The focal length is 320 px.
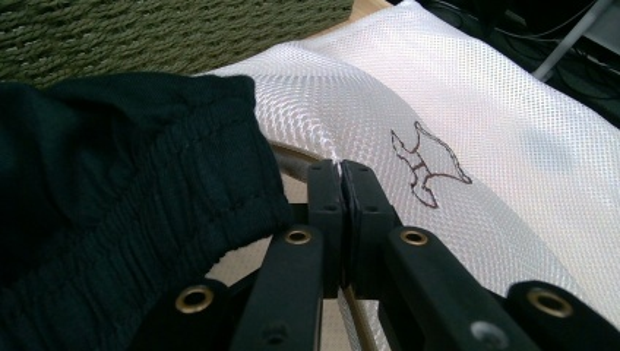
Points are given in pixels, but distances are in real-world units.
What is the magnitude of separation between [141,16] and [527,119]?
34.7 cm

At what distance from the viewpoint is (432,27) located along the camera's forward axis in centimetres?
36.6

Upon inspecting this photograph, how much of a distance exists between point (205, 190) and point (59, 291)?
0.04 metres

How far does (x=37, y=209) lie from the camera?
0.288ft

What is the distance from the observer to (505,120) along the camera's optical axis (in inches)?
12.10

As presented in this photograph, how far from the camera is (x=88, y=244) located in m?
0.09

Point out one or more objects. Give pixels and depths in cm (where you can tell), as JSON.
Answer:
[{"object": "white mesh laundry bag", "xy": [440, 110]}, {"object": "elastic-looking gathered hem", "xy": [182, 212], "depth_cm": 8.6}]

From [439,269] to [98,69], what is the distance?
259 millimetres

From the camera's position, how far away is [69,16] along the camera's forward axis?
19.7cm

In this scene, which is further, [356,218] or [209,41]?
[209,41]

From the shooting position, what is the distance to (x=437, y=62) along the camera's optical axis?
0.34m

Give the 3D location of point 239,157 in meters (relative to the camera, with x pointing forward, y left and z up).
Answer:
(0.089, 0.020, 0.005)

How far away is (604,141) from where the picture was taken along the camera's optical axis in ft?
0.97

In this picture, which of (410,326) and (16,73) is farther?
(16,73)

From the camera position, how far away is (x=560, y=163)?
286mm

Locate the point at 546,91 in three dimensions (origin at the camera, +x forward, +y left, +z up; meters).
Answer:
(0.318, -0.239, 0.084)

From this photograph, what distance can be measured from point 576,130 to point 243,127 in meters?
0.34
